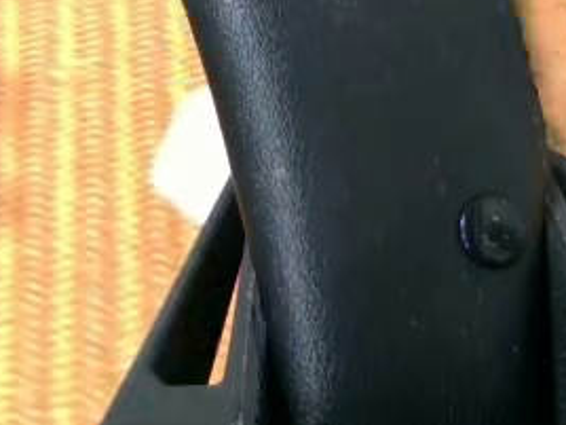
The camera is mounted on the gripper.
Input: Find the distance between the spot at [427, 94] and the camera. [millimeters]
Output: 88 millimeters.
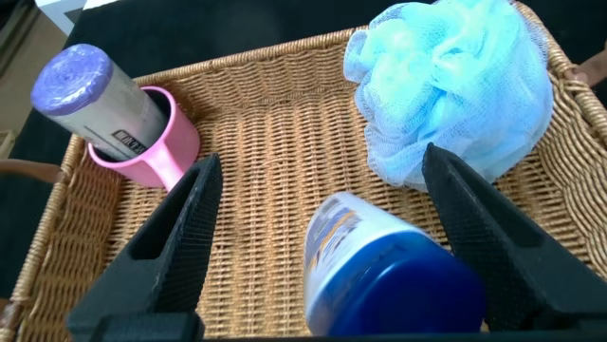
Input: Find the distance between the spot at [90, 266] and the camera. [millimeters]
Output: 262 millimeters.
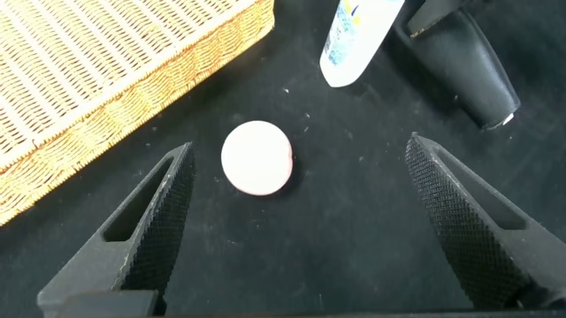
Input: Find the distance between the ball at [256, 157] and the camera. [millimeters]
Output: 256 millimeters.
